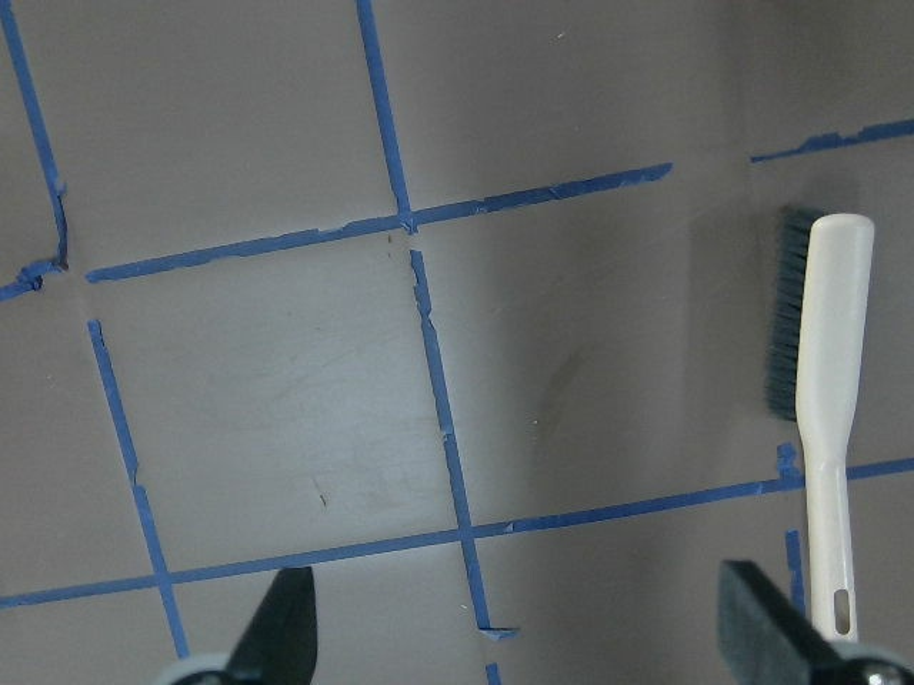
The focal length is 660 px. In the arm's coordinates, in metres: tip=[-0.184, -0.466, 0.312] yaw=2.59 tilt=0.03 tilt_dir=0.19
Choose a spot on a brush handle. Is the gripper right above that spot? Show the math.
Brush handle: at (836, 284)
Spot straight below the gripper: (492, 363)
Gap right in the picture ≈ 0.211 m
Gap up in the picture ≈ 0.056 m
Picture right, in the arm's axes = (cos(yaw), sin(yaw)) = (cos(2.59), sin(2.59)) = (-0.852, 0.524)
Picture up, in the arm's axes = (-sin(yaw), cos(yaw)) = (-0.524, -0.852)
Move = gap right × picture right + gap up × picture up = 0.211 × (-0.852, 0.524) + 0.056 × (-0.524, -0.852) = (-0.209, 0.063) m
Goal = tip + move = (-0.184, -0.466) + (-0.209, 0.063) = (-0.393, -0.403) m
Length of the move = √((-0.209)² + 0.063²) = 0.218 m
Lined up (within 0.02 m)? 0.218 ≥ 0.02, so no
